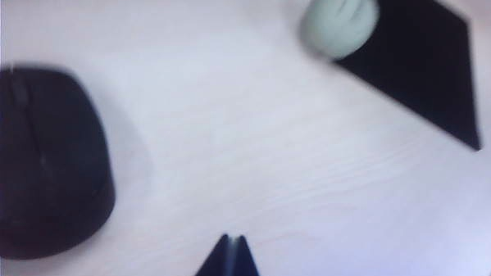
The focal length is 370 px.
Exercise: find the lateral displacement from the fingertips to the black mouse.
Left 8.2 centimeters.
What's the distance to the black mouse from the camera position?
Approximately 16.1 centimeters.
